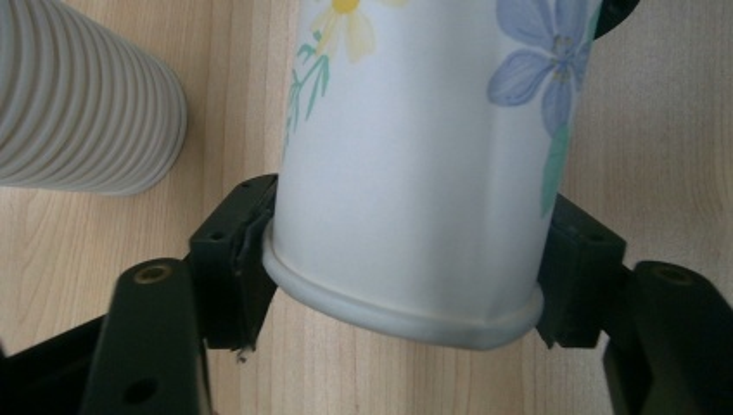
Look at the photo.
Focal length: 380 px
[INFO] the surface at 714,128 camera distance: 5.4 inches
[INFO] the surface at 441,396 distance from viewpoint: 5.9 inches
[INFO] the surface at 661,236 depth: 5.4 inches
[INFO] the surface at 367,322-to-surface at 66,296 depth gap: 4.9 inches
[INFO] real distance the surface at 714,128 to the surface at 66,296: 11.5 inches
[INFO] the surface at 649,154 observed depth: 5.5 inches
